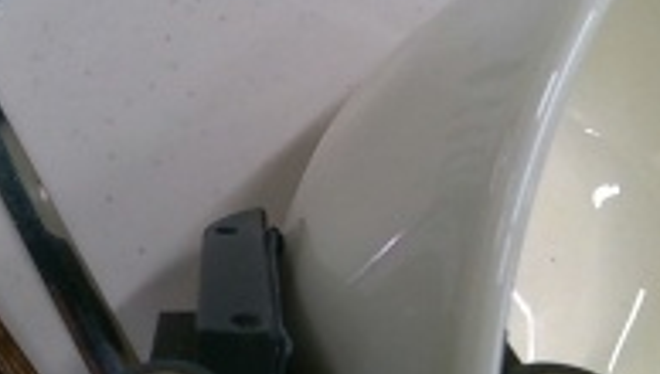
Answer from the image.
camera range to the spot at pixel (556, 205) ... 14 centimeters
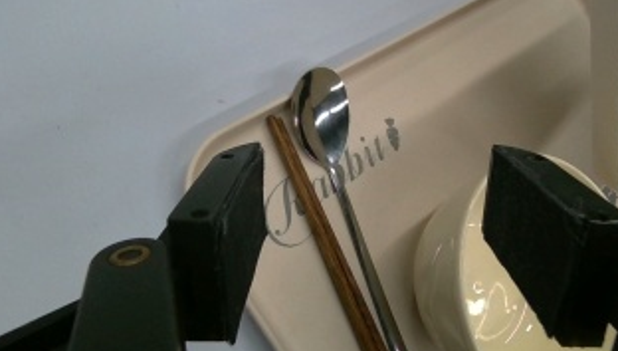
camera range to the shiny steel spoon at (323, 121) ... 23 centimeters
